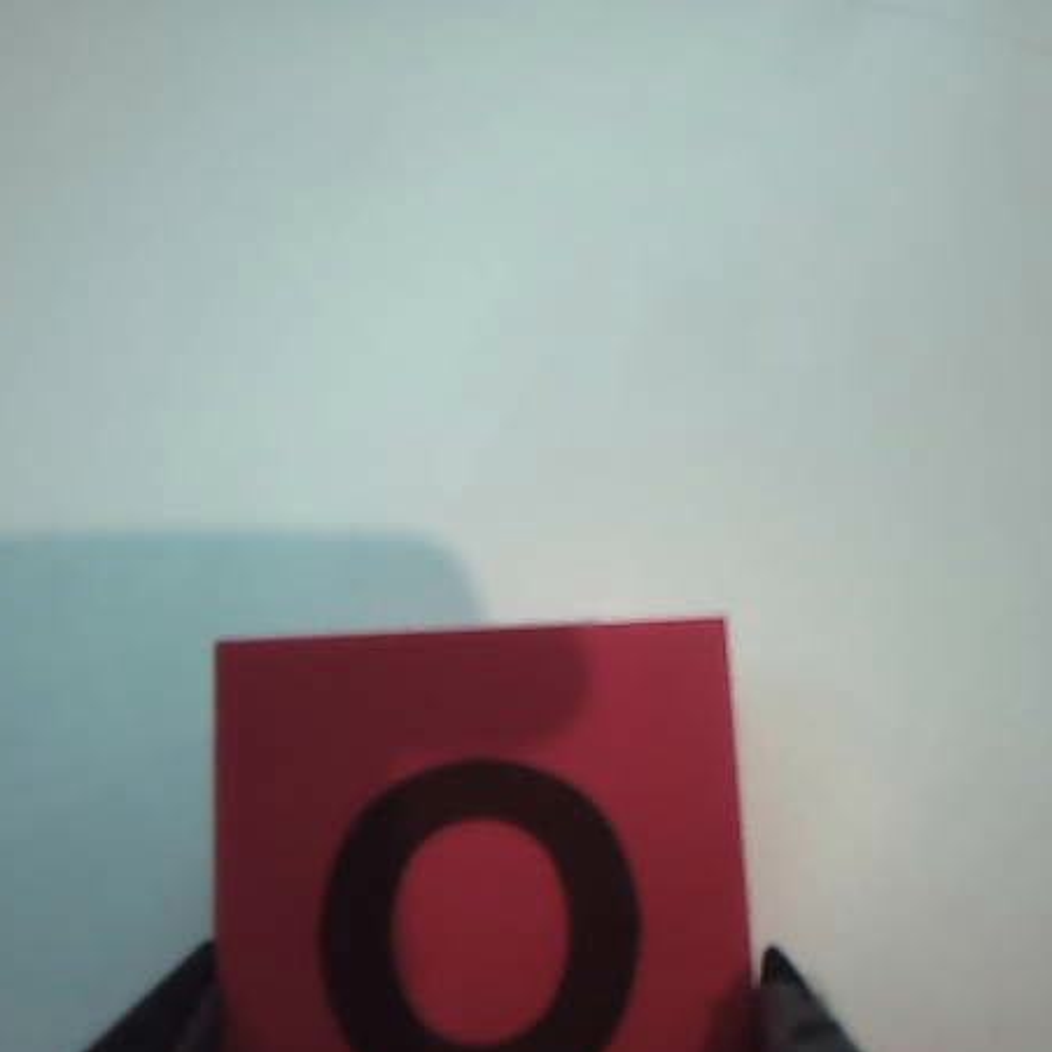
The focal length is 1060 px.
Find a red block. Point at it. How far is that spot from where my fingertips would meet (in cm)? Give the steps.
Where the fingertips would meet: at (490, 987), depth ≈ 9.5 cm
Red block: at (484, 875), depth ≈ 9.7 cm
Forward = object depth - fingertip depth = 9.7 - 9.5 = 0.2 cm
Right of the fingertips ≈ -0.1 cm
Down from the fingertips ≈ -0.9 cm
Straight-line distance = √(forward² + right² + down²) = √(0.2² + (-0.1)² + (-0.9)²) = 0.9 cm
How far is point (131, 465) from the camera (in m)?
0.153
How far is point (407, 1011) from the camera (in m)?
0.096
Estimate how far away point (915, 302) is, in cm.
16.3
